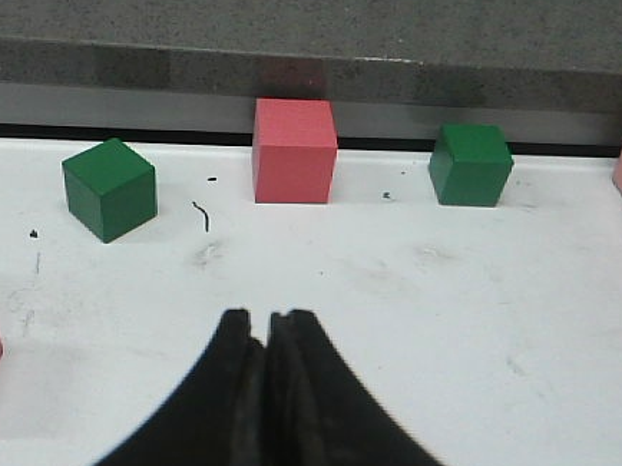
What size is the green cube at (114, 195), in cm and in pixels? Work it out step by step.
Physical size ≈ 6.5 cm
Opposite edges: (93, 148), (129, 229)
Apparent size = √((129 - 93)² + (229 - 148)²) = 89 px
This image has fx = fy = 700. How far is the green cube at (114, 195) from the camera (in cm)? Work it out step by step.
Distance = focal length · physical size / apparent size = 700 · 6.5 / 89 = 51.1 cm
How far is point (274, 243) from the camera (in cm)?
53.3
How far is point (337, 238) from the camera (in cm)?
54.4
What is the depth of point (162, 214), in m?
0.545
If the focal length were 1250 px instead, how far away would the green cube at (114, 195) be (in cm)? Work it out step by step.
Distance = focal length · physical size / apparent size = 1250 · 6.5 / 89 = 91.3 cm
